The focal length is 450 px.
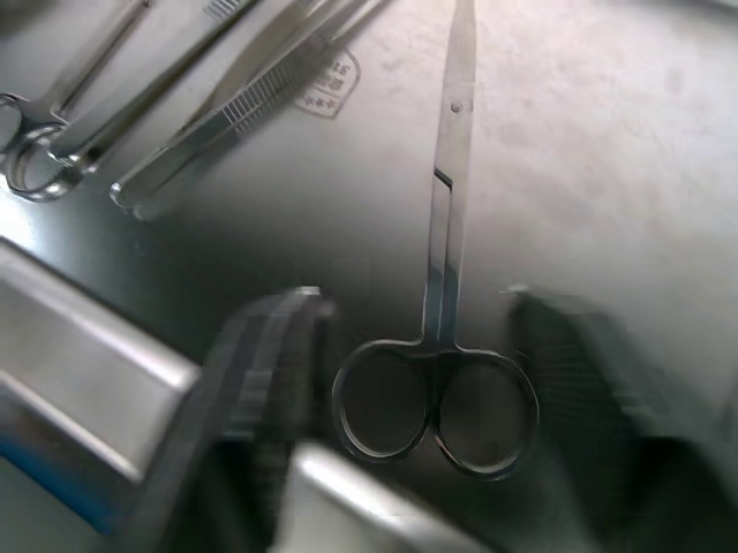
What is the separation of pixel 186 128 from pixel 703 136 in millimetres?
144

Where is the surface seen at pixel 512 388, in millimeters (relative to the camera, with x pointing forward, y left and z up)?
(101, -31, -26)

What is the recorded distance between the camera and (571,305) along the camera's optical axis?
0.358 ft

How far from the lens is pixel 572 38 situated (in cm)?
13.2

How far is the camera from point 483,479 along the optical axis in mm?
96

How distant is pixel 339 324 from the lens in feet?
0.364

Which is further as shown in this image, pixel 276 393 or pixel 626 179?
pixel 626 179

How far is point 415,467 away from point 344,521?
0.018 m

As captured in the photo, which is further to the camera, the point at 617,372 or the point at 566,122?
the point at 566,122

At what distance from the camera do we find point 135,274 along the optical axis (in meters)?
0.123

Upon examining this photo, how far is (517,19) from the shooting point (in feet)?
0.444

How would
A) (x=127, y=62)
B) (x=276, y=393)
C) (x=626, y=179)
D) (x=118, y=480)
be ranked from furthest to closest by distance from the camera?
(x=127, y=62), (x=626, y=179), (x=118, y=480), (x=276, y=393)

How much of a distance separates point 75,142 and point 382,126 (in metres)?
0.094

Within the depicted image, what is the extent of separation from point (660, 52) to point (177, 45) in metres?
0.145

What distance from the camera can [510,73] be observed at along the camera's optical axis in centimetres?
13.1

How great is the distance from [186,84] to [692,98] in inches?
5.77

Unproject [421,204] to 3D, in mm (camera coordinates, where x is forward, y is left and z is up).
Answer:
(121, -13, 18)

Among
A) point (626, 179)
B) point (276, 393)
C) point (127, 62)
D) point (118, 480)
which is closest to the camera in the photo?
point (276, 393)

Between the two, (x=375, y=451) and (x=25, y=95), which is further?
(x=25, y=95)

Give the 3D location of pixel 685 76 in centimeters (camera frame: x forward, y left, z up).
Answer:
(12.5, -8.7, 5.5)

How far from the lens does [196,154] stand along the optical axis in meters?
0.133

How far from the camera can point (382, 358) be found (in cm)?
10.6

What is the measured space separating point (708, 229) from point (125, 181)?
0.518 ft
